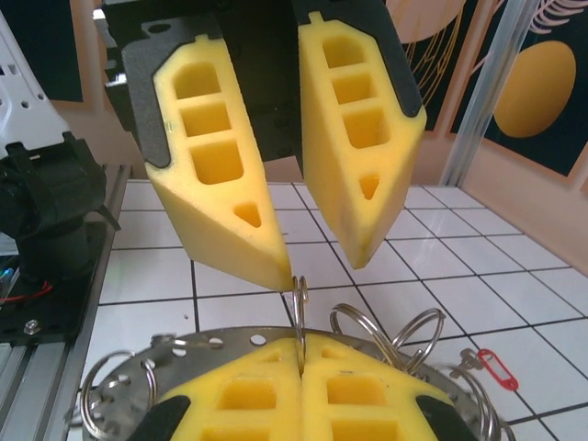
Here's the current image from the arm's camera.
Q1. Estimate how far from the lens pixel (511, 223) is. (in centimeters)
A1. 71.2

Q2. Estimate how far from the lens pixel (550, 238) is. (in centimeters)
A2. 67.1

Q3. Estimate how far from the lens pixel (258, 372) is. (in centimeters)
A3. 7.2

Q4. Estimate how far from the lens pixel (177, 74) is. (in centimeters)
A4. 9.2

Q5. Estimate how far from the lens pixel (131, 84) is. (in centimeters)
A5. 9.0

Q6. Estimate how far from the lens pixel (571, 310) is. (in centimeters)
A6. 49.1

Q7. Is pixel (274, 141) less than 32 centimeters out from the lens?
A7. yes

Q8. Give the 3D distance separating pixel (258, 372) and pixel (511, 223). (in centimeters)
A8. 77.5

